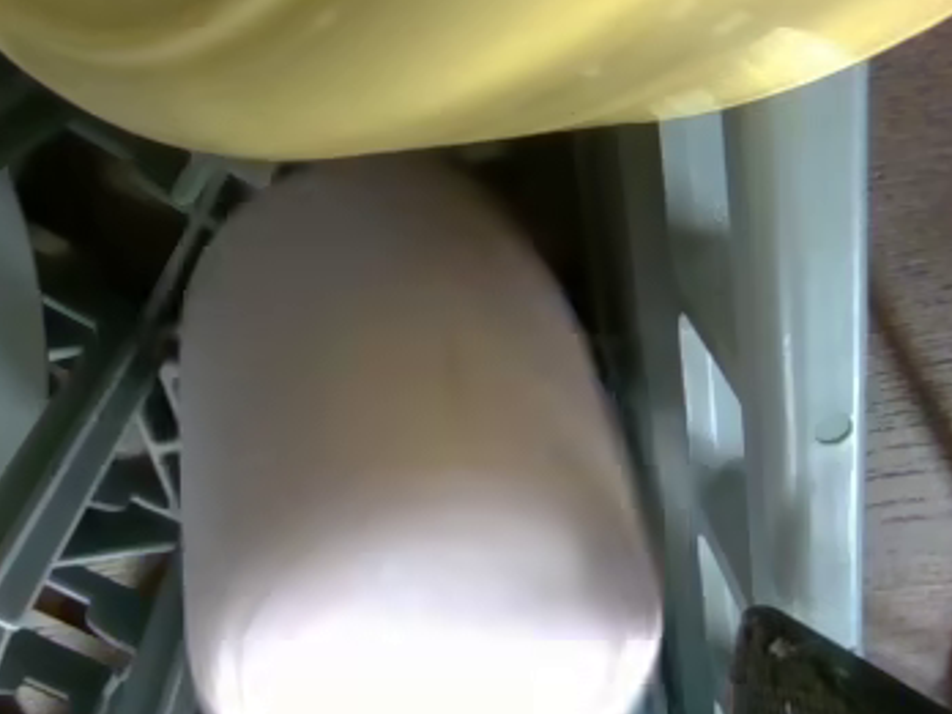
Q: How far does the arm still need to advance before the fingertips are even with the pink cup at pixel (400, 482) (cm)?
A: 1.3 centimeters
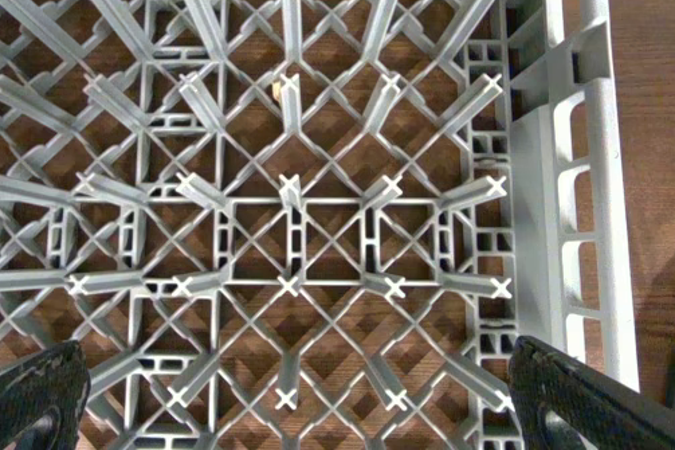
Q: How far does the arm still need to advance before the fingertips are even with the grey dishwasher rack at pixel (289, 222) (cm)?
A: 19.3 centimeters
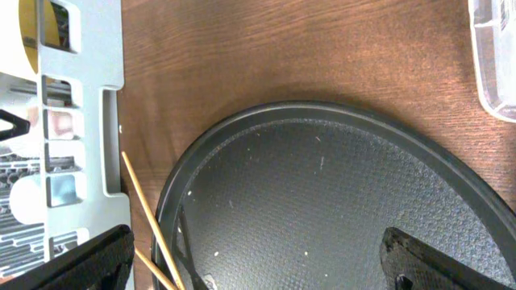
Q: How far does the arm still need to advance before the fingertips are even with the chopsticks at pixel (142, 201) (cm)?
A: 20.5 centimeters
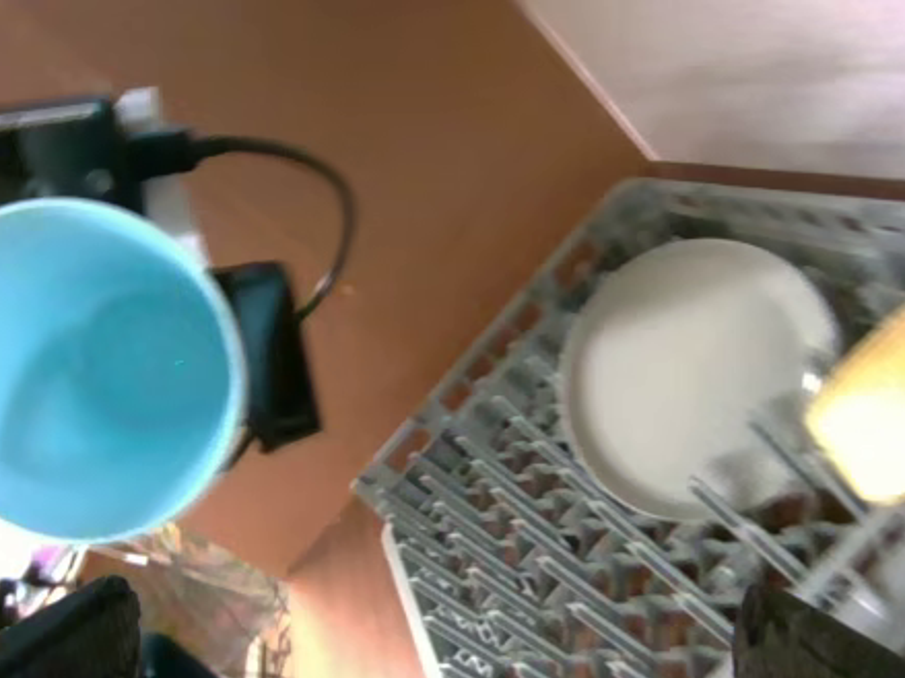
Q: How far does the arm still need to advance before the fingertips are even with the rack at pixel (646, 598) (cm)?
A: 29.6 centimeters
